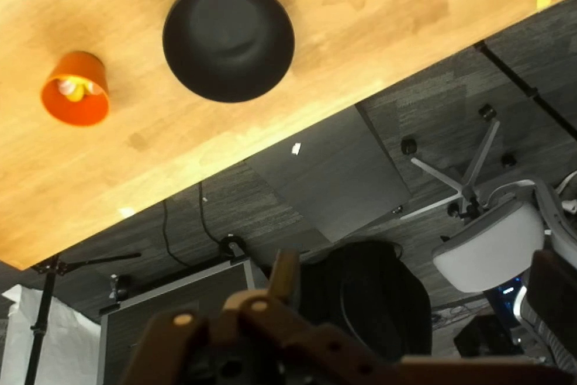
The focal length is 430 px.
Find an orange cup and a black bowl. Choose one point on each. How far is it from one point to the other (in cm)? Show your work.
Orange cup: pixel (79, 65), depth ≈ 55.1 cm
Black bowl: pixel (227, 35), depth ≈ 60.9 cm
Gap across the image ≈ 18.6 cm
Depth gap = 60.9 − 55.1 = 5.8 cm
Straight-line distance = √(gap across the image² + depth gap²) = √(18.6² + 5.8²) = 19.5 cm
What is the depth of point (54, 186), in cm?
72.9
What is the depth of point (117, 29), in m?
0.573
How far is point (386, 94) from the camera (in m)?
1.640
